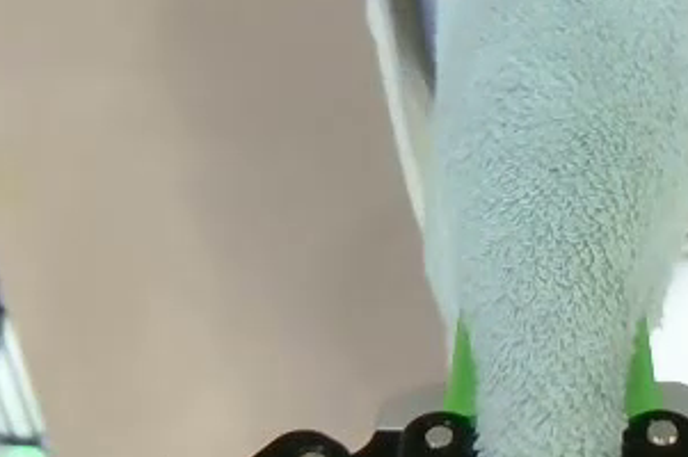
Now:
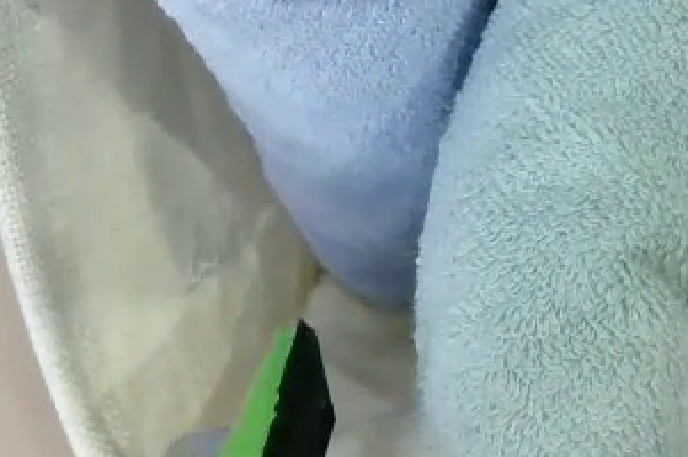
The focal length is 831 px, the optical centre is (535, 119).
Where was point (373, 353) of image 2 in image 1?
hidden
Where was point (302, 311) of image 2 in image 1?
hidden
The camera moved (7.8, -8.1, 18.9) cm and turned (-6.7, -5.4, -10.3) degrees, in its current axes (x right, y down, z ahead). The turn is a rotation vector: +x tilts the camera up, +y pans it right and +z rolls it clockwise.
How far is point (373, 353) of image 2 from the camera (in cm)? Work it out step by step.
Same point in image 1: hidden, so can't triangulate
Depth ≈ 24.1 cm
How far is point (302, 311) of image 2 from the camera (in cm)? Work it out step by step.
Same point in image 1: hidden, so can't triangulate
Depth ≈ 25.8 cm
